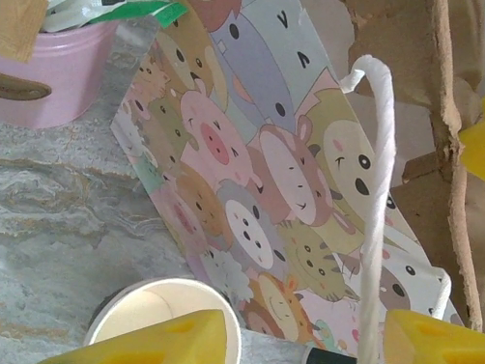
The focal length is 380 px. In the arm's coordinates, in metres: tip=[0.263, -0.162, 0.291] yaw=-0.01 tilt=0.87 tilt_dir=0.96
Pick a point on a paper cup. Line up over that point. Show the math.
Paper cup: at (152, 302)
Going straight down, the gripper lands at: (122, 293)
Error right in the image ≈ 0.021 m
Error up in the image ≈ -0.007 m
Image right, in the arm's axes = (cos(yaw), sin(yaw)) = (cos(-0.01), sin(-0.01)) = (1.000, -0.010)
Image up, in the arm's axes = (-sin(yaw), cos(yaw)) = (0.010, 1.000)
Move = error right · image right + error up · image up = 0.021 · (1.000, -0.010) + (-0.007) · (0.010, 1.000) = (0.021, -0.007) m
New position = tip + move = (0.263, -0.162) + (0.021, -0.007) = (0.284, -0.169) m
Distance to move = √(0.021² + (-0.007)²) = 0.022 m
Lined up before the move (within 0.02 m)? 0.022 ≥ 0.02, so no
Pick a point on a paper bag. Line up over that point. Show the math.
Paper bag: at (238, 128)
Going straight down, the gripper lands at: (122, 293)
Error right in the image ≈ 0.015 m
Error up in the image ≈ 0.084 m
Image right, in the arm's axes = (cos(yaw), sin(yaw)) = (cos(-0.01), sin(-0.01)) = (1.000, -0.010)
Image up, in the arm's axes = (-sin(yaw), cos(yaw)) = (0.010, 1.000)
Move = error right · image right + error up · image up = 0.015 · (1.000, -0.010) + 0.084 · (0.010, 1.000) = (0.016, 0.084) m
New position = tip + move = (0.263, -0.162) + (0.016, 0.084) = (0.279, -0.078) m
Distance to move = √(0.016² + 0.084²) = 0.086 m
Lined up before the move (within 0.02 m)? 0.086 ≥ 0.02, so no
